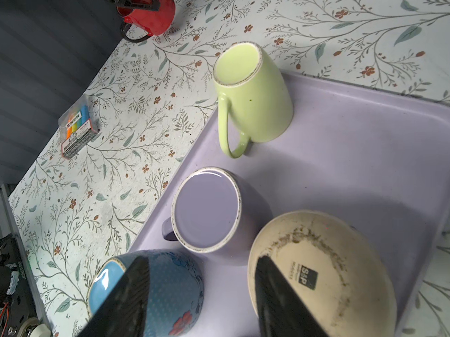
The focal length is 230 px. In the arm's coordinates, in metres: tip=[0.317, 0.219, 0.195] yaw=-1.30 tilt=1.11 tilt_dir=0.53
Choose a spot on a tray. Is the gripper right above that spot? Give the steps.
Tray: at (370, 156)
Spot straight below the gripper: (285, 284)
Offset right in the image ≈ 0.109 m
Offset up in the image ≈ 0.104 m
Image right, in the arm's axes = (cos(yaw), sin(yaw)) = (cos(-1.30), sin(-1.30)) = (0.267, -0.964)
Image up, in the arm's axes = (-sin(yaw), cos(yaw)) = (0.964, 0.267)
Move = offset right × image right + offset up × image up = 0.109 × (0.267, -0.964) + 0.104 × (0.964, 0.267) = (0.129, -0.077) m
Goal = tip + move = (0.317, 0.219) + (0.129, -0.077) = (0.446, 0.142) m
Distance to move = √(0.129² + (-0.077)²) = 0.150 m
Lined up (within 0.02 m)? 0.150 ≥ 0.02, so no
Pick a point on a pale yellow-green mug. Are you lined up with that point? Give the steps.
Pale yellow-green mug: at (252, 91)
Spot straight below the gripper: (285, 284)
Offset right in the image ≈ 0.015 m (as if seen from straight overhead; perspective puts the point's pixel left of the landing spot)
Offset up in the image ≈ 0.157 m
Image right, in the arm's axes = (cos(yaw), sin(yaw)) = (cos(-1.30), sin(-1.30)) = (0.267, -0.964)
Image up, in the arm's axes = (-sin(yaw), cos(yaw)) = (0.964, 0.267)
Move = offset right × image right + offset up × image up = 0.015 × (0.267, -0.964) + 0.157 × (0.964, 0.267) = (0.155, 0.027) m
Goal = tip + move = (0.317, 0.219) + (0.155, 0.027) = (0.472, 0.246) m
Distance to move = √(0.155² + 0.027²) = 0.157 m
Lined up (within 0.02 m)? 0.157 ≥ 0.02, so no
